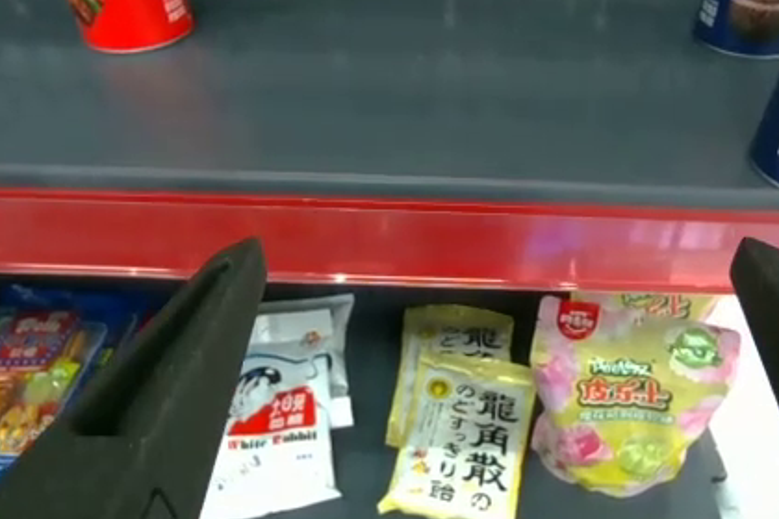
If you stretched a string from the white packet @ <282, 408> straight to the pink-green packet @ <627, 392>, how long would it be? 13.5 in.
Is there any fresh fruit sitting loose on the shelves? No, there is no loose fresh fruit on the shelves.
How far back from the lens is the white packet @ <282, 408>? 24.7 in.
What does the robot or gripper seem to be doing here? It seems to be reaching toward store shelves to pick up or place a packaged item.
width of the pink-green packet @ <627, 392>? 6.4 in.
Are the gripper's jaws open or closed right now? Wide open
